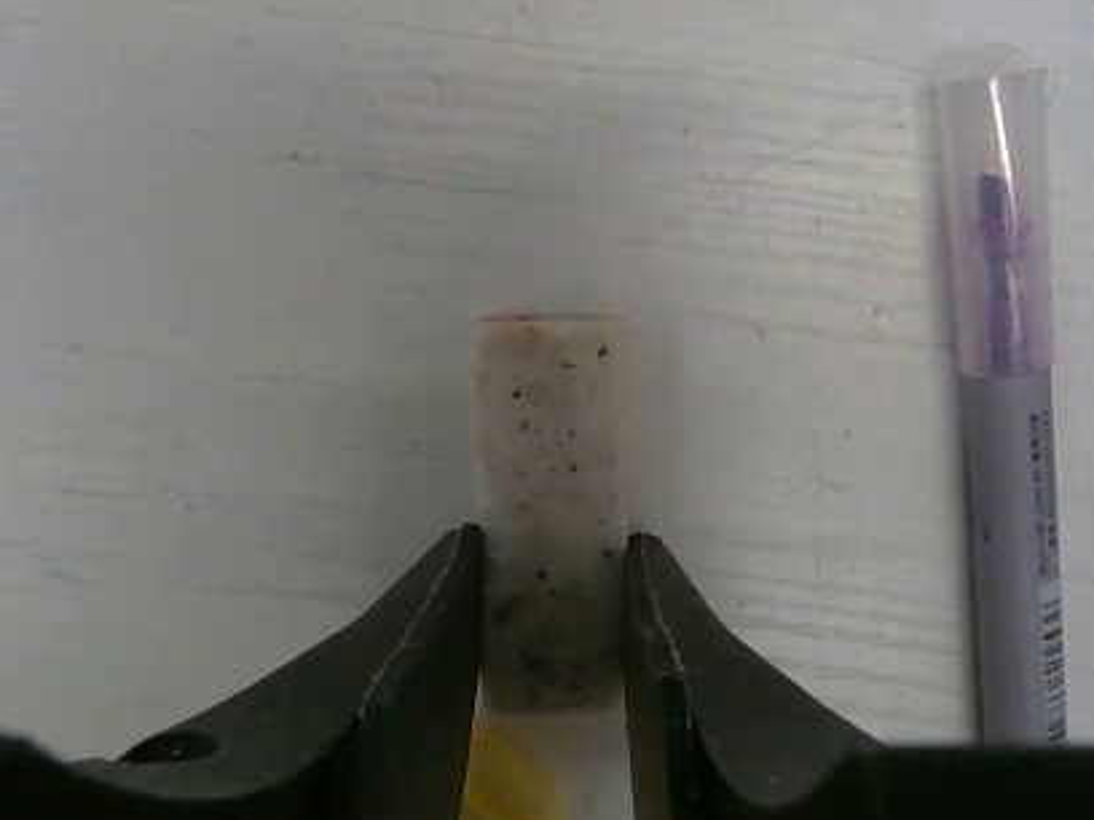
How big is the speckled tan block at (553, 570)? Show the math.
True span ≈ 5.3 cm
Endpoints: (544, 318), (559, 709)
Span in the image = √((559 − 544)² + (709 − 318)²) = 391 px
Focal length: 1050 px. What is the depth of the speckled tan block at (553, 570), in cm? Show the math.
Distance from the camera = focal length × true span / span in the image = 1050 × 5.3 / 391 = 14.2 cm
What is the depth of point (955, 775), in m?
0.034
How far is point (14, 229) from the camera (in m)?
0.139
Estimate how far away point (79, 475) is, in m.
0.146
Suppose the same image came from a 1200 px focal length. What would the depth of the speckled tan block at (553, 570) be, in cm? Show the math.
Distance from the camera = focal length × true span / span in the image = 1200 × 5.3 / 391 = 16.3 cm
